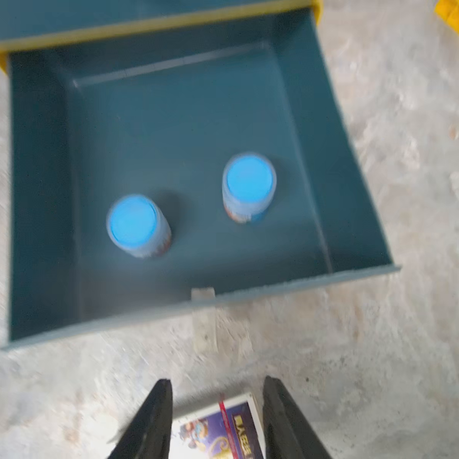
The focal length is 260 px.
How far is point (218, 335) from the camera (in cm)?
17.5
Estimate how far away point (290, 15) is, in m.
0.177
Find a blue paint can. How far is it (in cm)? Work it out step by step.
Location: (140, 233)
Edges: (115, 244), (161, 212)
Apparent size = sqrt((161 - 115)^2 + (244 - 212)^2) = 56 px
True size ≈ 3.3 cm
Distance = focal length * true size / apparent size = 260 * 3.3 / 56 = 15.3 cm
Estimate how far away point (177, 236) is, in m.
0.192
